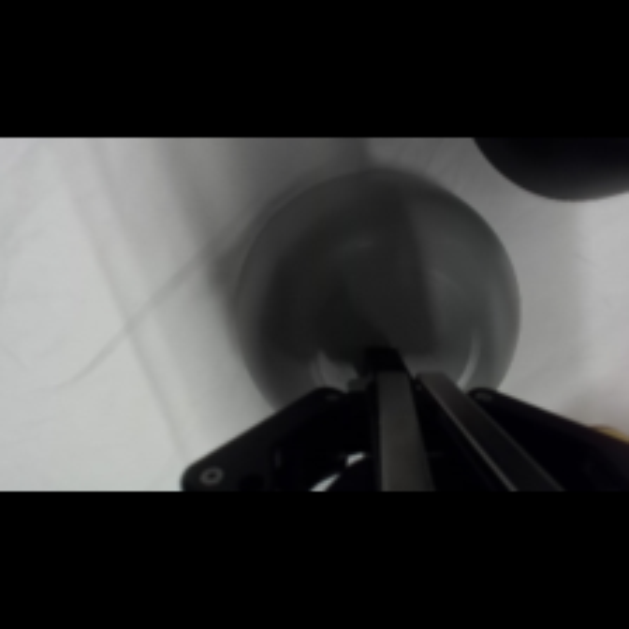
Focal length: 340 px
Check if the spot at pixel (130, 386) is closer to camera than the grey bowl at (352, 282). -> Nope
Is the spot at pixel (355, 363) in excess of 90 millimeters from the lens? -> Yep
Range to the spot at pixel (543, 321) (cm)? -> 23.5 centimeters
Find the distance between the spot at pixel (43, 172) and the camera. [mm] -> 195 millimeters
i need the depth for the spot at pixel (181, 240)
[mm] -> 208 millimeters
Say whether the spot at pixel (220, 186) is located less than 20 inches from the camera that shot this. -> Yep
